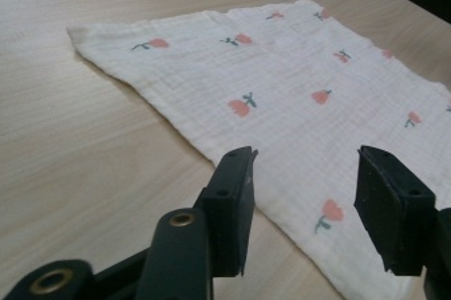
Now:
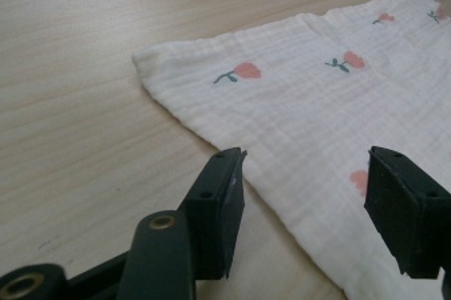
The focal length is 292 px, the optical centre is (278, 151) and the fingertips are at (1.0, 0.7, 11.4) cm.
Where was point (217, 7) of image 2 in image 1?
[139, 5]
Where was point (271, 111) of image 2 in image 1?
[172, 66]
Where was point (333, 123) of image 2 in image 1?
[221, 75]
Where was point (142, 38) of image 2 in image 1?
[76, 21]
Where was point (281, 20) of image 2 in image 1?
[190, 14]
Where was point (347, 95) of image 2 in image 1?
[235, 60]
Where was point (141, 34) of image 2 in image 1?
[75, 20]
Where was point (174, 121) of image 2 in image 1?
[99, 71]
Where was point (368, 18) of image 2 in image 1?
[262, 15]
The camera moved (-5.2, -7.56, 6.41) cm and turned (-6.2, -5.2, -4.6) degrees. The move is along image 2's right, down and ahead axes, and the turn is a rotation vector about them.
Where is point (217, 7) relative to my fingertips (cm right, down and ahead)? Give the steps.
In image 1: (139, 5)
Lens distortion: small
Without the rotation = (139, 5) rotated by (6.2, 5.2, 4.6) degrees = (176, -41)
Disparity in y = -41 − 7 = -48 px
Pixels from centre = -41 − 151 = -192 px
Depth = (focal length × move down − pixels from centre × move ahead) / disparity = (292 × (-7.56) − (-192) × 6.41) / (-48) = (-2207.52 − (-1230.72)) / (-48) = -976.8 / (-48) = 20.3 cm
Right of the camera = (x − centre x) × depth / focal length = (217 − 278) × 20.3 / 292 = -4.2 cm
Down from the camera = (y − centre y) × depth / focal length = (7 − 151) × 20.3 / 292 = -10.0 cm
Offset = (right, down, depth) − fingertips = (-4.2, -10.0, 20.3) − (1.0, 0.7, 11.4) = (-5.2, -10.7, 8.9) cm
Would the fingertips close on that exact spot? no
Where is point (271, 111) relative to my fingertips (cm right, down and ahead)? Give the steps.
In image 1: (172, 66)
Lens distortion: small
Without the rotation = (172, 66) rotated by (6.2, 5.2, 4.6) degrees = (206, 26)
Disparity in y = 26 − 111 = -85 px
Pixels from centre = 26 − 151 = -125 px
Depth = (focal length × move down − pixels from centre × move ahead) / disparity = (292 × (-7.56) − (-125) × 6.41) / (-85) = (-2207.52 − (-801.25)) / (-85) = -1406.27 / (-85) = 16.5 cm
Right of the camera = (x − centre x) × depth / focal length = (271 − 278) × 16.5 / 292 = -0.4 cm
Down from the camera = (y − centre y) × depth / focal length = (111 − 151) × 16.5 / 292 = -2.3 cm
Offset = (right, down, depth) − fingertips = (-0.4, -2.3, 16.5) − (1.0, 0.7, 11.4) = (-1.4, -3.0, 5.1) cm
Would the fingertips close on that exact spot? no
